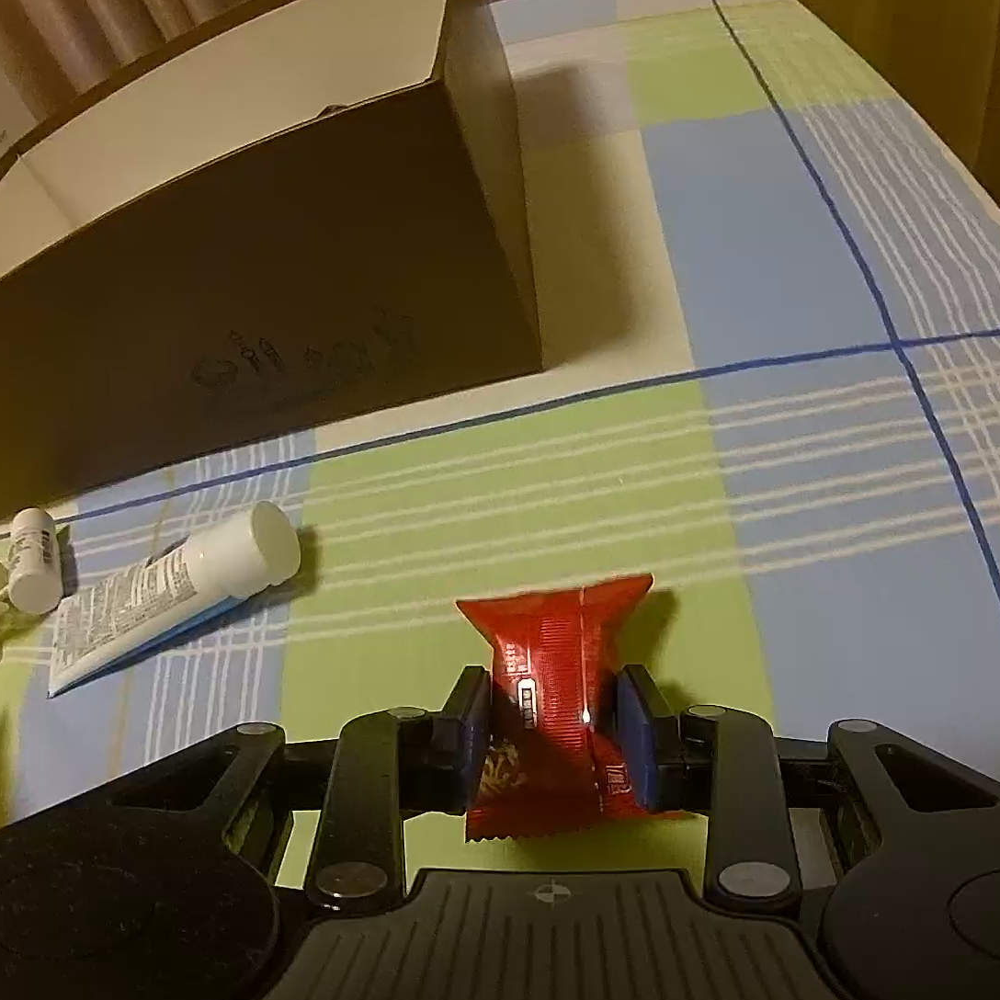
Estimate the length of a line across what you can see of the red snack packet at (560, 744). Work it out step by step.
True span: about 5.2 cm
Endpoints: (554, 592), (564, 830)
Apparent span = sqrt((564 - 554)^2 + (830 - 592)^2) = 238 px
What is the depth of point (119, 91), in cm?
30.9
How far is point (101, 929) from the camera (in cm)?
4.2
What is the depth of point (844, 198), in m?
0.259
